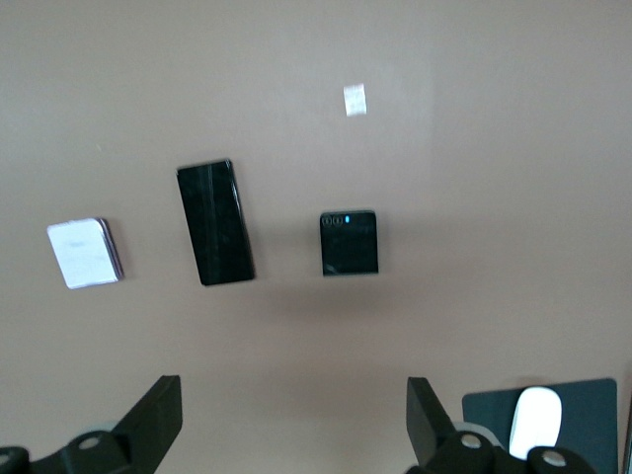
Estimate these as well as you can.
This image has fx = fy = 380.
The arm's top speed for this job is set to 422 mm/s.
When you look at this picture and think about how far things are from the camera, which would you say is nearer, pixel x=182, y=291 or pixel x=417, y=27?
That's pixel x=417, y=27.
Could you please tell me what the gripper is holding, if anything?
The gripper isn't holding anything.
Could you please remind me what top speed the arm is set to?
The arm's top speed is set to 422 mm/s.
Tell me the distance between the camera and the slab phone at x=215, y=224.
Roughly 48.9 cm from the viewpoint.
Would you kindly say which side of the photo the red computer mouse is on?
The mouse is white, on the right
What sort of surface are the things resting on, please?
A plain beige-grey surface
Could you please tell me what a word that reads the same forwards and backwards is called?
It is called a palindrome.
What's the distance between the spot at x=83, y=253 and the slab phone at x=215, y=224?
approx 18.3 cm
